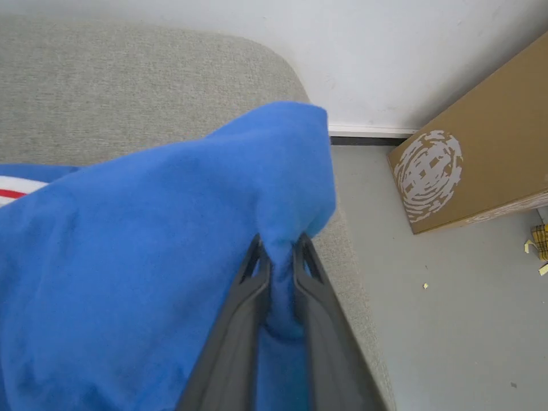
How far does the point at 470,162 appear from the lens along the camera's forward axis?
1.847 ft

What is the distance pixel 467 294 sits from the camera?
2.219ft

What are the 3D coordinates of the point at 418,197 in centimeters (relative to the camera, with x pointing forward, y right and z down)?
(68.1, 35.4, -2.0)

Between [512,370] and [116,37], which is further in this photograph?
[512,370]

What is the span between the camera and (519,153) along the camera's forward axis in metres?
0.48

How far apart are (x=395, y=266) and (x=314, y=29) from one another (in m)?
0.52

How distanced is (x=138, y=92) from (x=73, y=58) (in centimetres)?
6.4

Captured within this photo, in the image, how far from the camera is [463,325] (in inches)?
25.23

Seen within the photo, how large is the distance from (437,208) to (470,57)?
31.7cm

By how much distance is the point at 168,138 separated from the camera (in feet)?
0.79

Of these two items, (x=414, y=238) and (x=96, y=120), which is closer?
(x=96, y=120)

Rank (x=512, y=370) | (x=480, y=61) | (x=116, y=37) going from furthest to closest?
(x=512, y=370)
(x=480, y=61)
(x=116, y=37)

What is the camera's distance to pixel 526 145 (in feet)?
1.54

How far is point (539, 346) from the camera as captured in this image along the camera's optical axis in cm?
68.0

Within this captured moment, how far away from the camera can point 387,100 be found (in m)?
0.62

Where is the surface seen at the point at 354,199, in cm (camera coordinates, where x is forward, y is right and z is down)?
(68.7, 19.8, -1.4)

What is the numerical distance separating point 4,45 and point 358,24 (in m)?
0.44

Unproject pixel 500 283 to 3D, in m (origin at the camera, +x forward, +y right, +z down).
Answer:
(0.718, 0.604, 0.208)

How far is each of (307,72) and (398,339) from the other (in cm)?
57.3

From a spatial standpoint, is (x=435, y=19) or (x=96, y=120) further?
(x=435, y=19)

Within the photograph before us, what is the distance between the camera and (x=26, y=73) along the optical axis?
22.6 cm

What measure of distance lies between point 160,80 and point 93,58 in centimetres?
6.0

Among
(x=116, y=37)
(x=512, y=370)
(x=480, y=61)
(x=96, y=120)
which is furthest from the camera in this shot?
(x=512, y=370)
